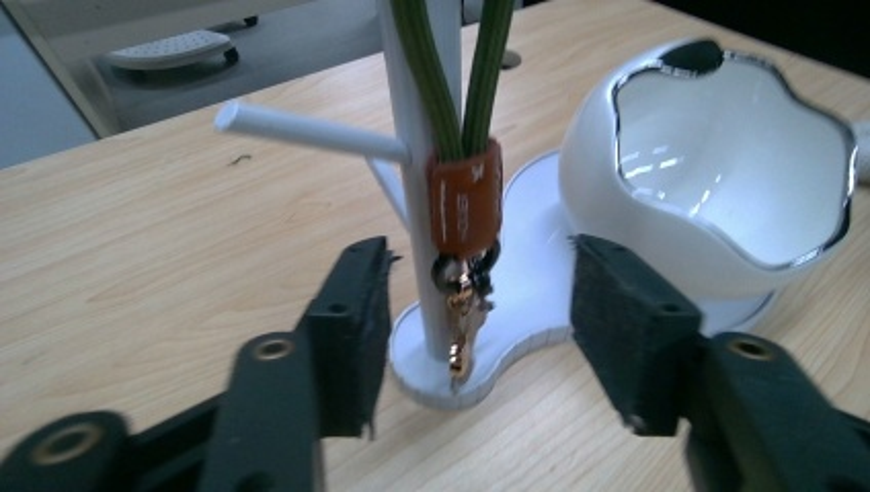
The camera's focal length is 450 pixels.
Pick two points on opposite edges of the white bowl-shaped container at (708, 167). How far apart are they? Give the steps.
Actual size ≈ 12.3 cm
Edge pixels: (588, 98), (837, 241)
Size in pixels = sqrt((837 - 588)^2 + (241 - 98)^2) = 287 px
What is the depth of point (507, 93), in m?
0.41
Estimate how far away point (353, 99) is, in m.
0.41
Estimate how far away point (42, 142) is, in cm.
111.4
